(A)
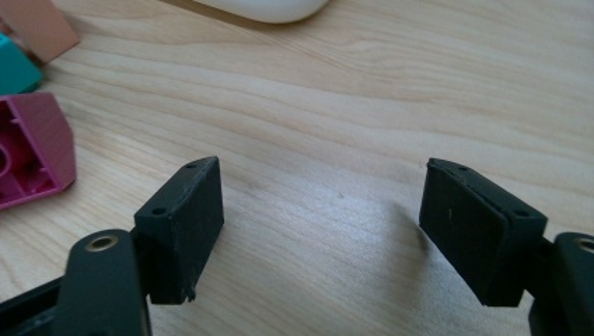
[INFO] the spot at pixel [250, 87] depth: 13.5 cm
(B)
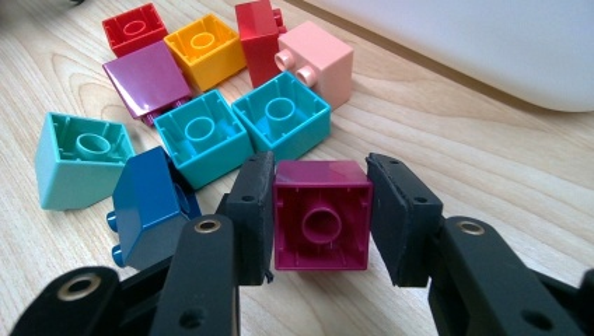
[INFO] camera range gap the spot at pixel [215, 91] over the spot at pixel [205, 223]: 6.6 cm
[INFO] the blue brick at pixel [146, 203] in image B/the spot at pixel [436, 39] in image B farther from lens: the spot at pixel [436, 39] in image B
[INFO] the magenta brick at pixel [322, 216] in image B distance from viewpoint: 9.6 cm
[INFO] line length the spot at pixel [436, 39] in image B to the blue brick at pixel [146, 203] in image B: 14.6 cm
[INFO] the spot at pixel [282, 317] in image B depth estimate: 10.9 cm
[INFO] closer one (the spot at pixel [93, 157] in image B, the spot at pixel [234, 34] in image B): the spot at pixel [93, 157] in image B
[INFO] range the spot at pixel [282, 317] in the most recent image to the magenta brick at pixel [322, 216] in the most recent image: 4.3 cm
